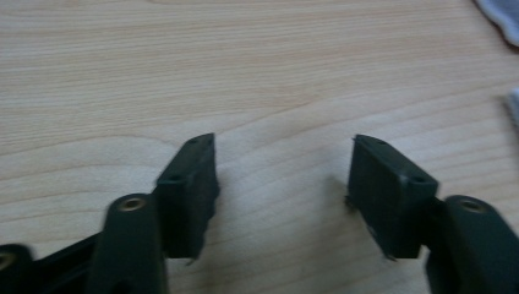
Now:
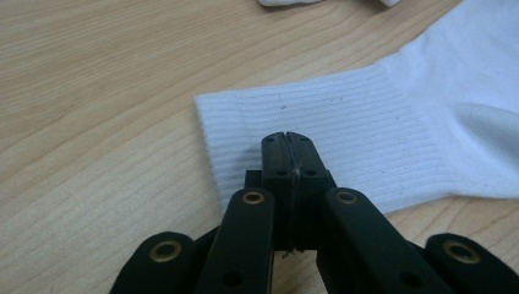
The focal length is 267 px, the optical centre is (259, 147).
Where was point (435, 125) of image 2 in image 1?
out of view
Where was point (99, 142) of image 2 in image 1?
[344, 139]
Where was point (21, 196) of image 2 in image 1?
[273, 168]
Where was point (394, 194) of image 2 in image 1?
out of view
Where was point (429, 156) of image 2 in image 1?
out of view
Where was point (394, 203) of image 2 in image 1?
out of view
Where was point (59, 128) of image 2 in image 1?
[305, 113]
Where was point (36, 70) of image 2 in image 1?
[283, 53]
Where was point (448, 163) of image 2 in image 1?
out of view
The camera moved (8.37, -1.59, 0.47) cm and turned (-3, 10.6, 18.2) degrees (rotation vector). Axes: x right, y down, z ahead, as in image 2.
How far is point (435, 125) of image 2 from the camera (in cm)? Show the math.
Match in image 1: out of view, so can't triangulate
Depth ~ 12.3 cm
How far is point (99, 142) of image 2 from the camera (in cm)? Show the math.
Match in image 1: (344, 139)
Lens distortion: small
Without the rotation = (344, 139) rotated by (3, -10.6, -18.2) degrees = (285, 108)
Disparity in x = 285 - 99 = 186 px
Pixels from centre = 285 - 259 = 26 px
Depth = (focal length * move right - pixels from centre * move ahead) / disparity = (267 * 8.37 - 26 * 0.47) / 186 = (2234.79 - 12.22) / 186 = 2222.57 / 186 = 11.9 cm
